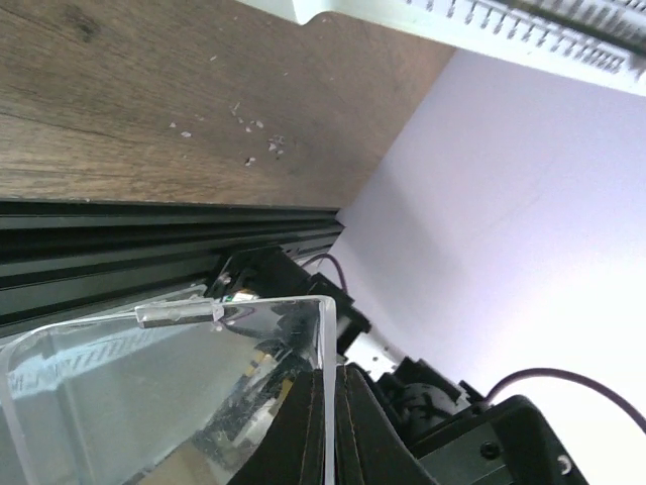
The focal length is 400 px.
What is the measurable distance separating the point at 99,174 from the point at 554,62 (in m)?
0.225

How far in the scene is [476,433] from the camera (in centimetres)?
17.4

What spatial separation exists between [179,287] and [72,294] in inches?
4.94

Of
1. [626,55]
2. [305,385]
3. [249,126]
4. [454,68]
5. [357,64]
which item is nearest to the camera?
[305,385]

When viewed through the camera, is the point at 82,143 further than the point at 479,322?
No

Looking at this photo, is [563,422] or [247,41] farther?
[563,422]

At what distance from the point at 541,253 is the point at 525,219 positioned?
0.064 m

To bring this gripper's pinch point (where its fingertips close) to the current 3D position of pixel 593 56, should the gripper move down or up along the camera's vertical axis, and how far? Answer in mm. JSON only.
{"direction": "up", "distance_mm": 96}

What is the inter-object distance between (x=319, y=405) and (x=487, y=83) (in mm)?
746

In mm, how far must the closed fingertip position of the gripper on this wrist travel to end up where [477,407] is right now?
129

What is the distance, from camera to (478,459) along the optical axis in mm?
174

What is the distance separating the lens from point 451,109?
708 millimetres

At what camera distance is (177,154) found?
26.2cm

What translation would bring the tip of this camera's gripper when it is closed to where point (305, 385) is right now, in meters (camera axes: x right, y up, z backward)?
(-0.005, 0.007, 0.015)

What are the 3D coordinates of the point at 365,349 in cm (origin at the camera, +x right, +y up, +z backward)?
(4.5, -11.9, -45.7)

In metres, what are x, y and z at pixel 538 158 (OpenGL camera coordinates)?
(0.363, 0.151, -0.673)

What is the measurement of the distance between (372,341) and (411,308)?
32.1 cm

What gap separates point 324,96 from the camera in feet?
1.249

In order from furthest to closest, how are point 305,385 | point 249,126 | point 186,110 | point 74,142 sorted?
point 249,126
point 186,110
point 74,142
point 305,385

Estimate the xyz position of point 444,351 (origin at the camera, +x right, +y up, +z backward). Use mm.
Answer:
(222, -198, -746)

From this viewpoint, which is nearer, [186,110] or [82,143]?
[82,143]

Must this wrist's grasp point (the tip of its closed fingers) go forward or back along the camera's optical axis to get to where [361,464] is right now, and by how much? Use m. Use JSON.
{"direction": "back", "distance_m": 0.041}

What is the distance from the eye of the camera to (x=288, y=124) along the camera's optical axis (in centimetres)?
36.0

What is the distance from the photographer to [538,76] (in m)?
0.663

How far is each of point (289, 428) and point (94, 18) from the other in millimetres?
187

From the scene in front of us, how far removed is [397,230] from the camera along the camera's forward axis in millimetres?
757

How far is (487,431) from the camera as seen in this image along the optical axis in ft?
0.569
